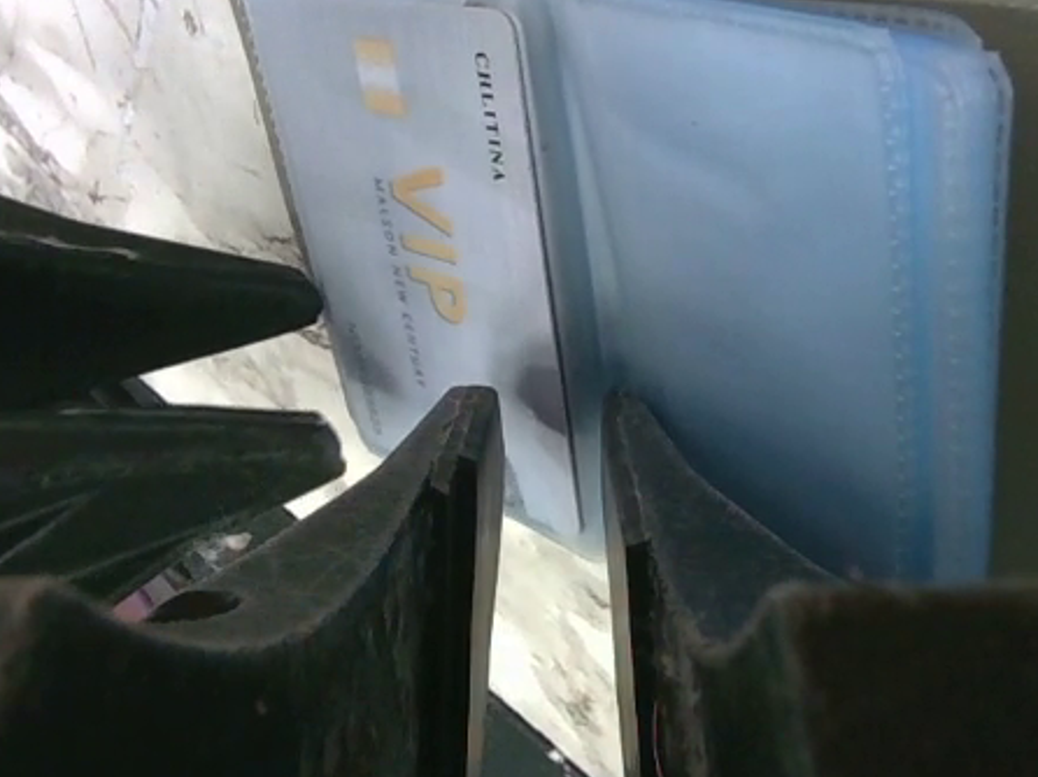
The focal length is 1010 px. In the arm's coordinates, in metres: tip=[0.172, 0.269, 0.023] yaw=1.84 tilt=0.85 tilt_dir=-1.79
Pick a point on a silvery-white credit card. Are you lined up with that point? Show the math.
Silvery-white credit card: at (392, 73)
Where the gripper would land, going straight down: (557, 406)
Error right in the image ≈ -0.027 m
Error up in the image ≈ 0.046 m
Image right, in the arm's axes = (cos(yaw), sin(yaw)) = (cos(1.84), sin(1.84)) = (-0.266, 0.964)
Image up, in the arm's axes = (-sin(yaw), cos(yaw)) = (-0.964, -0.266)
Move = error right × image right + error up × image up = -0.027 × (-0.266, 0.964) + 0.046 × (-0.964, -0.266) = (-0.037, -0.038) m
New position = tip + move = (0.172, 0.269) + (-0.037, -0.038) = (0.135, 0.231) m
Distance to move = √((-0.037)² + (-0.038)²) = 0.053 m
Lined up (within 0.02 m)? 0.053 ≥ 0.02, so no
